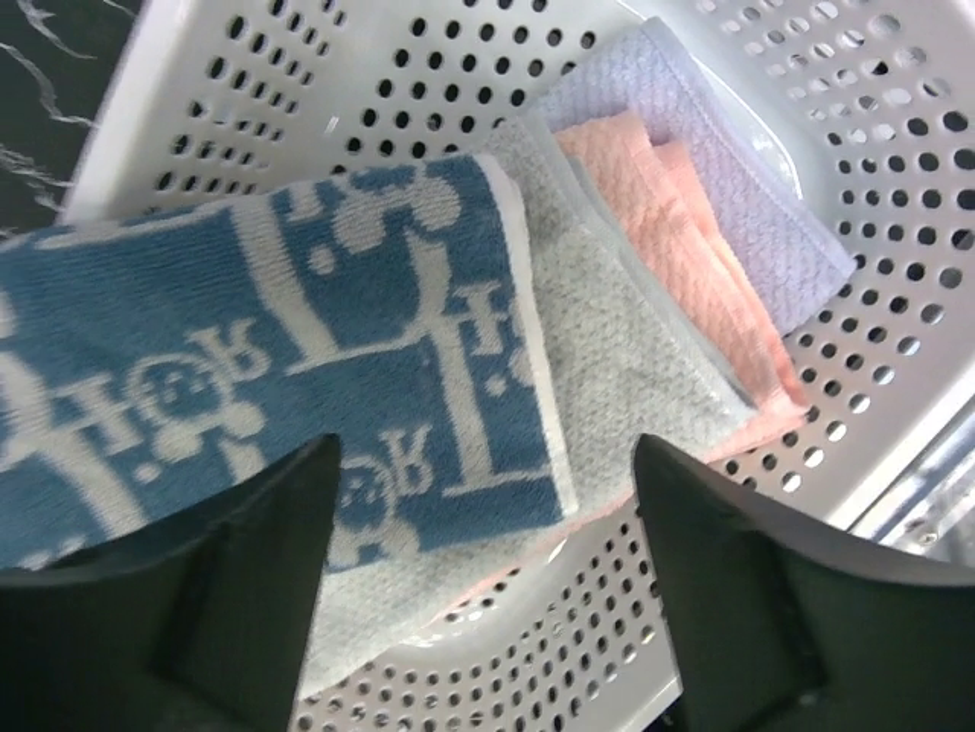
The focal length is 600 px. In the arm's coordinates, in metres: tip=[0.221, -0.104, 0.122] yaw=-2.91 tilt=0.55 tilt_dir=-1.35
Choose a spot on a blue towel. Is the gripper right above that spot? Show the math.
Blue towel: at (185, 343)
Going straight down, the gripper lands at: (487, 392)
Offset right in the image ≈ -0.082 m
Offset up in the image ≈ 0.022 m
Image right, in the arm's axes = (cos(yaw), sin(yaw)) = (cos(-2.91), sin(-2.91)) = (-0.973, -0.230)
Image up, in the arm's axes = (-sin(yaw), cos(yaw)) = (0.230, -0.973)
Move = offset right × image right + offset up × image up = -0.082 × (-0.973, -0.230) + 0.022 × (0.230, -0.973) = (0.085, -0.003) m
Target = tip + move = (0.221, -0.104) + (0.085, -0.003) = (0.306, -0.107) m
Distance to move = √(0.085² + (-0.003)²) = 0.085 m
Lined up (within 0.02 m)? 0.085 ≥ 0.02, so no
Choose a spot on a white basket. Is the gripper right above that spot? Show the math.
White basket: at (855, 84)
Going straight down, the gripper lands at: (487, 392)
Offset right in the image ≈ 0.121 m
Offset up in the image ≈ 0.093 m
Image right, in the arm's axes = (cos(yaw), sin(yaw)) = (cos(-2.91), sin(-2.91)) = (-0.973, -0.230)
Image up, in the arm's axes = (-sin(yaw), cos(yaw)) = (0.230, -0.973)
Move = offset right × image right + offset up × image up = 0.121 × (-0.973, -0.230) + 0.093 × (0.230, -0.973) = (-0.096, -0.118) m
Target = tip + move = (0.221, -0.104) + (-0.096, -0.118) = (0.125, -0.222) m
Distance to move = √((-0.096)² + (-0.118)²) = 0.152 m
Lined up (within 0.02 m)? 0.152 ≥ 0.02, so no
